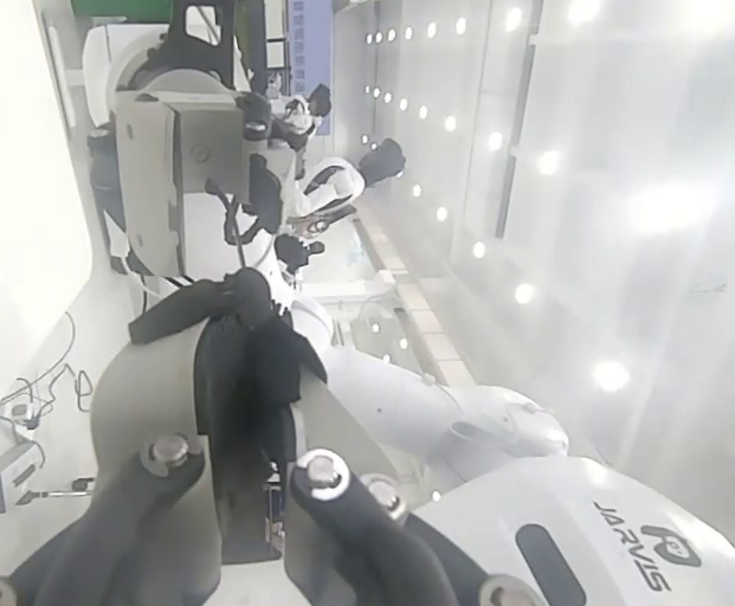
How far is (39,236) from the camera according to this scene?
605mm

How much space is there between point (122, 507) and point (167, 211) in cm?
15.1

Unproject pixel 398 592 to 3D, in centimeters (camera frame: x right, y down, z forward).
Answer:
(0.3, 3.8, 7.0)

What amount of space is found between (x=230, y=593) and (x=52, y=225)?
523 mm

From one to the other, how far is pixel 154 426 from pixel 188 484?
0.98 inches

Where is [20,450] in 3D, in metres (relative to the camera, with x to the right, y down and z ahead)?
(-1.197, 0.508, 1.580)

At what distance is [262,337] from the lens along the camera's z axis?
5.13 inches

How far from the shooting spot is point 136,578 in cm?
6.9

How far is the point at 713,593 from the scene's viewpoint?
369 mm

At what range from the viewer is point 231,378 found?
0.122 metres

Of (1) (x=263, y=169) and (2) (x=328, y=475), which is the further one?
(1) (x=263, y=169)

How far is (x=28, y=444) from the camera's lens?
163.5 centimetres

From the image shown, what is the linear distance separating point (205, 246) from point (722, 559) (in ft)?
1.315

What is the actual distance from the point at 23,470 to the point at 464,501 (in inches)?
67.29

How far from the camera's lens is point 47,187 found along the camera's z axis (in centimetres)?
64.0

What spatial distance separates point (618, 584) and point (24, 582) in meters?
0.376

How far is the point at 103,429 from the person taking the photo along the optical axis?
0.105 m

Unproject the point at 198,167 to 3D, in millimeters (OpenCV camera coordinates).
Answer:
(-70, -54, 207)

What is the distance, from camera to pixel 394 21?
6.989 metres
